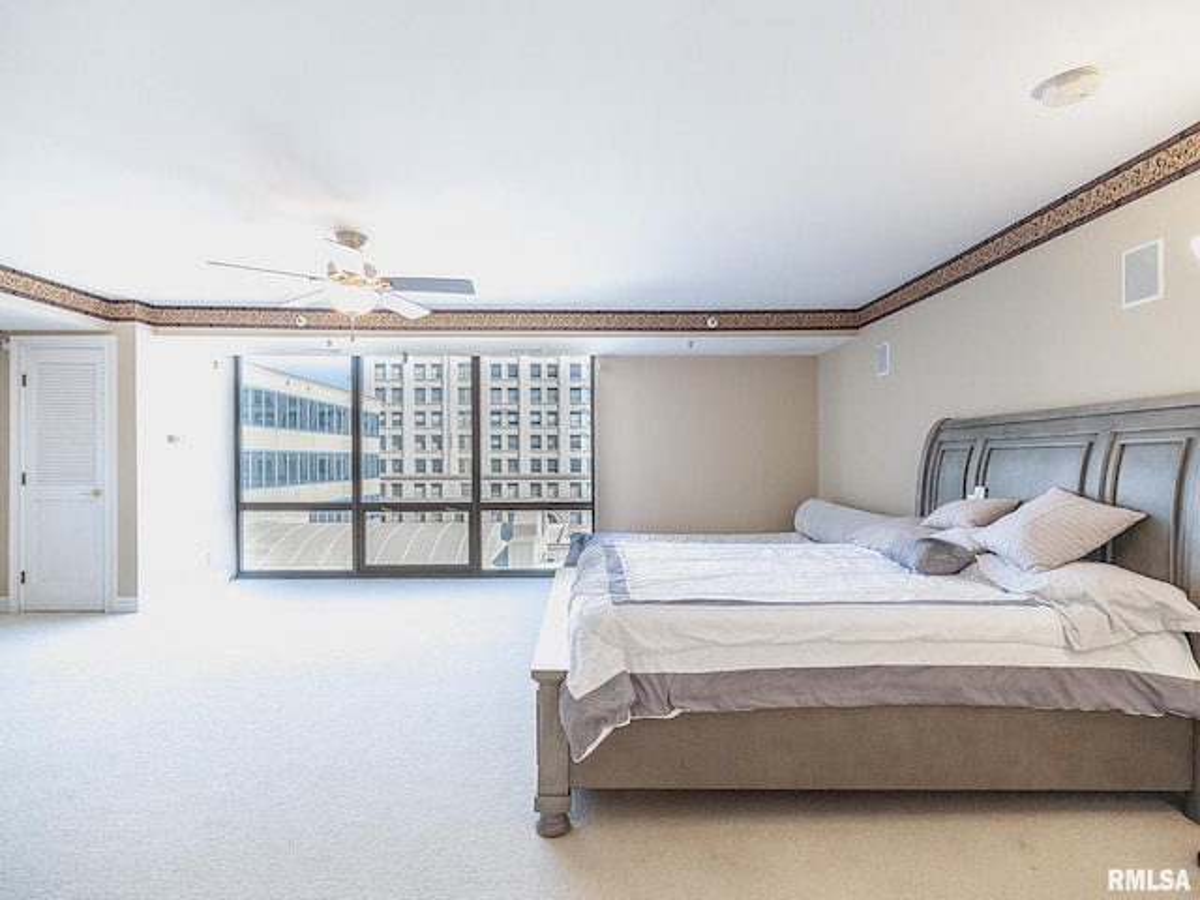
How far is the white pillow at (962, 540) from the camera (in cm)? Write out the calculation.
Edge pixels: (932, 536), (984, 553)
Actual size ≈ 25.6 cm
Size in the image = sqrt((984 - 932)^2 + (553 - 536)^2) = 55 px
Focal length ≈ 600 px
Depth = focal length * actual size / size in the image = 600 * 25.6 / 55 = 279.3 cm
